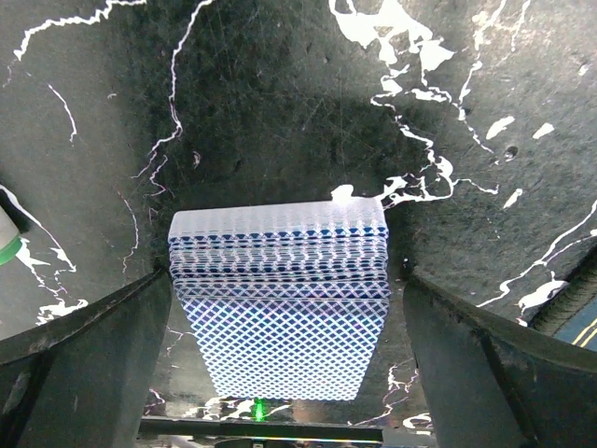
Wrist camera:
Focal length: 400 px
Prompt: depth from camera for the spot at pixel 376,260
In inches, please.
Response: Roughly 4.5 inches.

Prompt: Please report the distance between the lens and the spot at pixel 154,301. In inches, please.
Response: Roughly 5.2 inches.

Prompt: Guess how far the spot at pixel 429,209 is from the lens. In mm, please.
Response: Roughly 122 millimeters.

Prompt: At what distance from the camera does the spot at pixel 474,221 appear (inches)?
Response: Roughly 5.0 inches.

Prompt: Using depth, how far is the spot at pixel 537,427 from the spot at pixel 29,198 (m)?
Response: Roughly 0.135 meters.

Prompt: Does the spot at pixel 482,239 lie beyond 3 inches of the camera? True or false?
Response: True.

